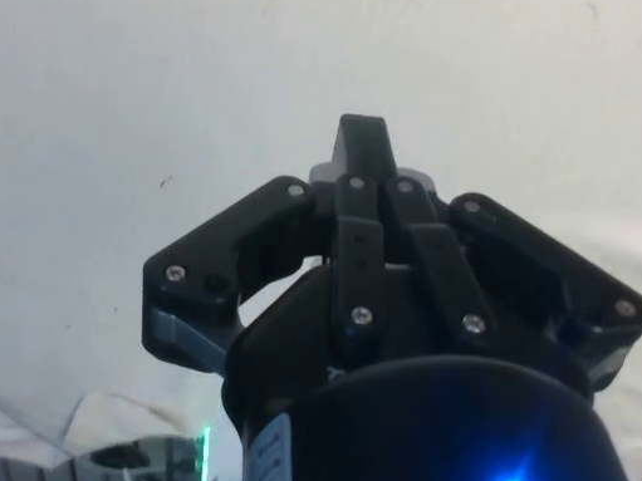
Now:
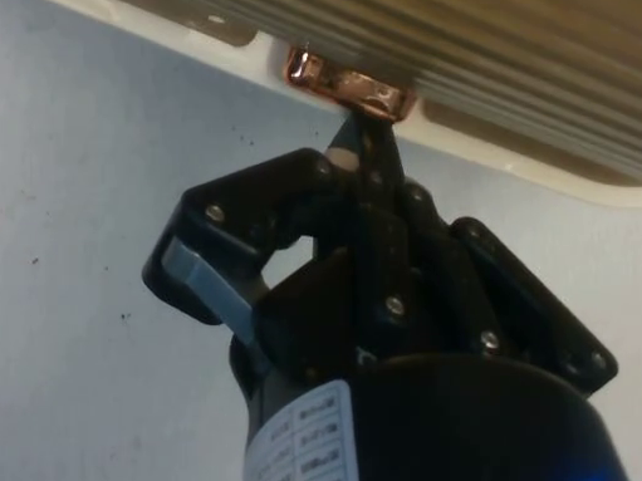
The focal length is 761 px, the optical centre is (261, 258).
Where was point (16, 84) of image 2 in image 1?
out of view
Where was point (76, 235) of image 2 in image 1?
out of view
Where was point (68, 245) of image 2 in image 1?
out of view
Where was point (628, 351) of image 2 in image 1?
out of view
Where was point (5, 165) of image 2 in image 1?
out of view
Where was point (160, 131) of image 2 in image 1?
out of view
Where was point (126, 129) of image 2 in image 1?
out of view
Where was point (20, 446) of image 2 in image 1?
out of view
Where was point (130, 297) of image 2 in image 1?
out of view
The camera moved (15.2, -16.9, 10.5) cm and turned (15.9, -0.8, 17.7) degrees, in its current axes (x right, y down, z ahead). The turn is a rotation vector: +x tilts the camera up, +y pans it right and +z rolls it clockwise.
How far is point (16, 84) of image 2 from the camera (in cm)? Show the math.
Same point in image 1: out of view, so can't triangulate
Depth: about 37.5 cm
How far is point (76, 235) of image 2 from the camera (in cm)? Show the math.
Same point in image 1: out of view, so can't triangulate
Depth: about 41.1 cm
